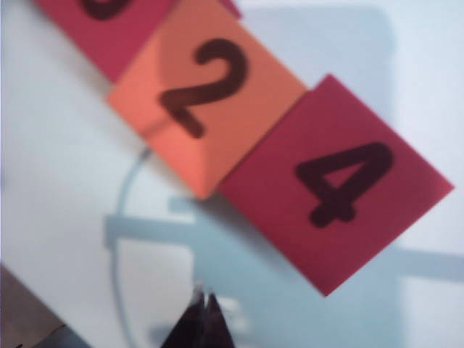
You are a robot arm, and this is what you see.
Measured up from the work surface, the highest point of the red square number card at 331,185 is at 5.1 centimeters.
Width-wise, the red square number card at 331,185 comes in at 4.9 centimeters.
